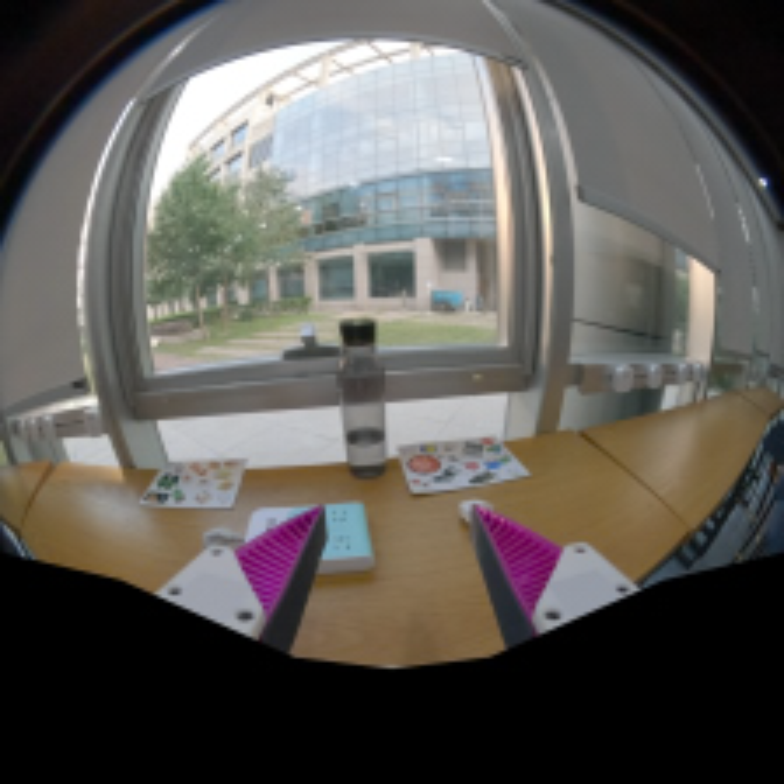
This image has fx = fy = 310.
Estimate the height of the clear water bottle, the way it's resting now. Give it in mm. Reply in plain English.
It stands 249 millimetres high.
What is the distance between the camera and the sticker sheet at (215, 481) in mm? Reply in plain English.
470 millimetres or so.
